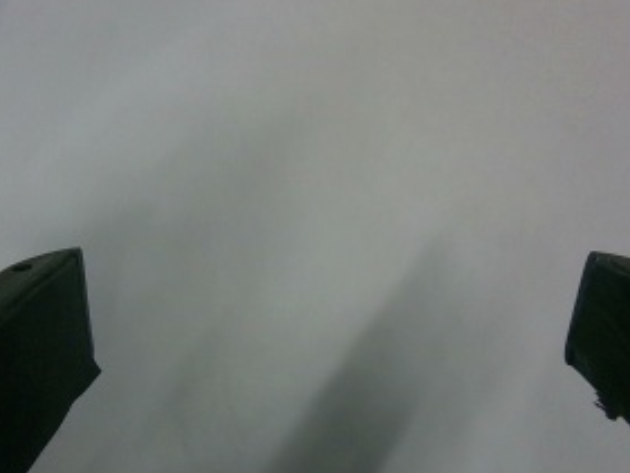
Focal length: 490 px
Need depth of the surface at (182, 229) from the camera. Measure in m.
The camera sees the surface at (182, 229) at a depth of 0.142 metres.
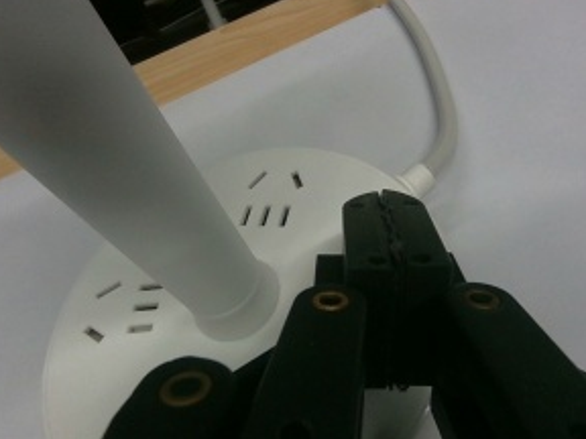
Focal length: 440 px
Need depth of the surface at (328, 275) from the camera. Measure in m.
The camera sees the surface at (328, 275) at a depth of 0.090 metres.
